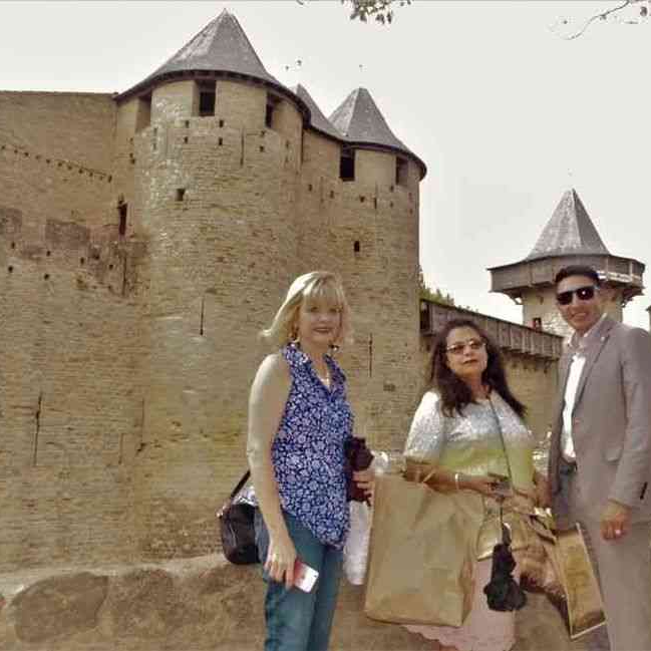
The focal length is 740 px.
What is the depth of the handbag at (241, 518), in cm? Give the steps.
Opposite edges: (246, 470), (252, 565)
Real size ≈ 29.7 cm
Size in the image = √((252 - 246)² + (565 - 470)²) = 95 px
Depth = focal length · real size / size in the image = 740 · 29.7 / 95 = 231.3 cm
